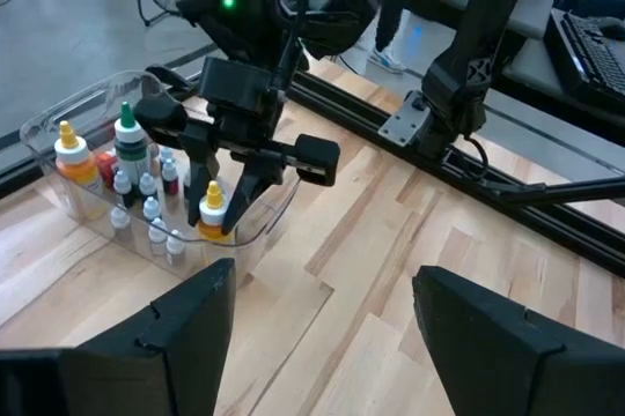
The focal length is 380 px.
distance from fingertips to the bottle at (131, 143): 35.5 cm.
